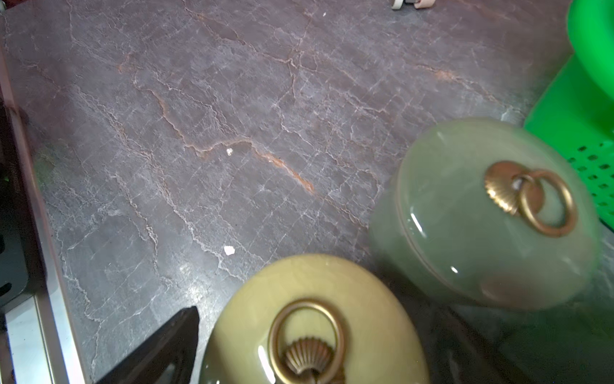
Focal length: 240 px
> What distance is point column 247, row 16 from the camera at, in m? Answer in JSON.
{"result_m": 0.276}
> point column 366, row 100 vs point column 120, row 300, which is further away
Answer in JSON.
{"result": "point column 366, row 100"}
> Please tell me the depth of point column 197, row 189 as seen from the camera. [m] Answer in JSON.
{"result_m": 0.207}
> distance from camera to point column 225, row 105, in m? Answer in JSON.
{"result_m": 0.235}
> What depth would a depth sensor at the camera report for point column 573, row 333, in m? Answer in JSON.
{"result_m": 0.158}
